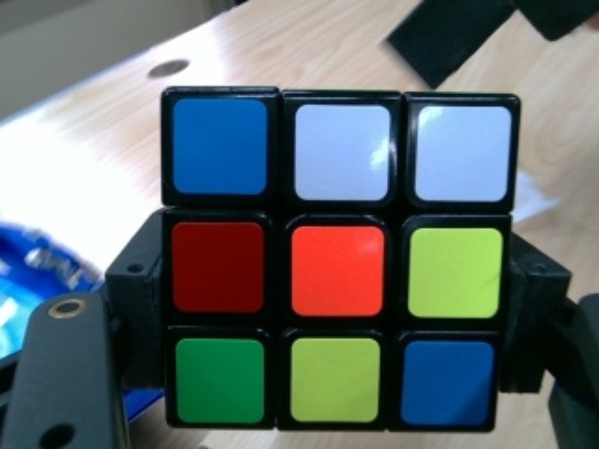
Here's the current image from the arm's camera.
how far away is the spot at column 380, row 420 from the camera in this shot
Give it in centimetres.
The spot at column 380, row 420 sits about 7cm away.
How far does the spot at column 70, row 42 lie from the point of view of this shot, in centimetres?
141cm.
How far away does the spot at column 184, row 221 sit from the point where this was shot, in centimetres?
I'd estimate 7cm.
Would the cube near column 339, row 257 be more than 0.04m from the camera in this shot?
yes
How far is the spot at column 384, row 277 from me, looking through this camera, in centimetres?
The depth is 7cm.
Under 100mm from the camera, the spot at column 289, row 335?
yes
